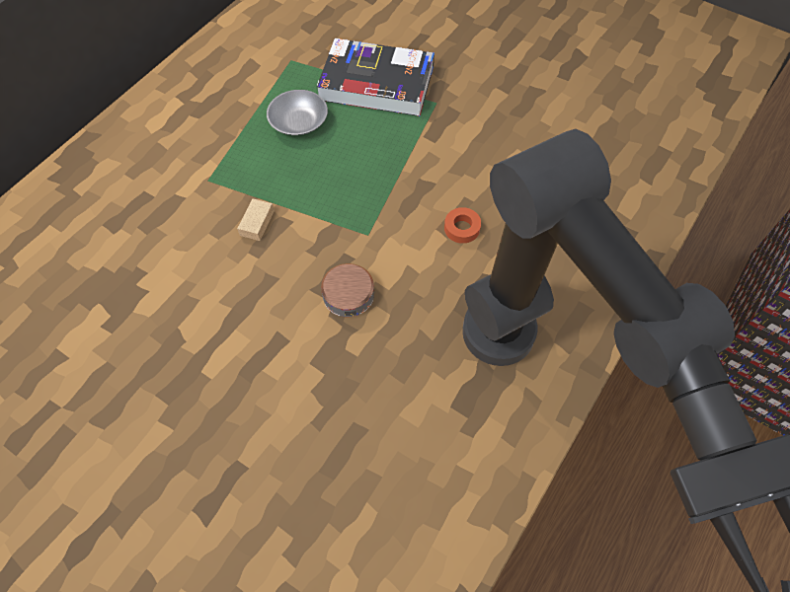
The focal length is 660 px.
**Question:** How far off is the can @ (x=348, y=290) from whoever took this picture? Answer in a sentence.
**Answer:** That's 1.06 metres.

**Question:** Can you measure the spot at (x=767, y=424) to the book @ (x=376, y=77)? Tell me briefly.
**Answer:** Roughly 1.49 metres.

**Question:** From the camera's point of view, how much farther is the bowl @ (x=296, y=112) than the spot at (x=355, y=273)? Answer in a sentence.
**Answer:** Depth difference is 0.21 metres.

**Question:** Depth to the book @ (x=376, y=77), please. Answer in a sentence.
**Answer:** It's about 1.28 metres away.

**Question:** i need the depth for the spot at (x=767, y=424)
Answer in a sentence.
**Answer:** It's about 1.89 metres away.

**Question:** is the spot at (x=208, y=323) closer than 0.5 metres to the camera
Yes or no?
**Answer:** no

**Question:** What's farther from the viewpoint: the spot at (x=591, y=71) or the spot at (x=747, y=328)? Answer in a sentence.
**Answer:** That would be the spot at (x=747, y=328).

